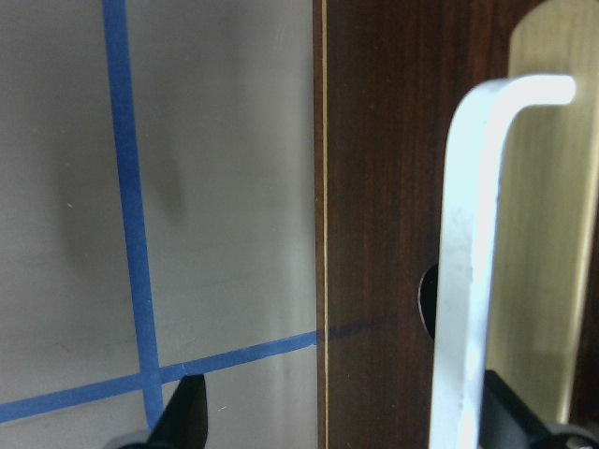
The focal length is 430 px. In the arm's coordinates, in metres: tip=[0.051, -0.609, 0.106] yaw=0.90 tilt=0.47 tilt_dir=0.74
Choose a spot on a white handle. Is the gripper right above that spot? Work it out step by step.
White handle: at (468, 263)
Going straight down, the gripper lands at: (241, 295)
Gap right in the image ≈ 0.011 m
Gap up in the image ≈ 0.055 m
Image right, in the arm's axes = (cos(yaw), sin(yaw)) = (cos(0.90), sin(0.90)) = (0.622, 0.783)
Image up, in the arm's axes = (-sin(yaw), cos(yaw)) = (-0.783, 0.622)
Move = gap right × image right + gap up × image up = 0.011 × (0.622, 0.783) + 0.055 × (-0.783, 0.622) = (-0.036, 0.043) m
Goal = tip + move = (0.051, -0.609) + (-0.036, 0.043) = (0.015, -0.566) m
Distance to move = √((-0.036)² + 0.043²) = 0.056 m
Lined up (within 0.02 m)? 0.056 ≥ 0.02, so no
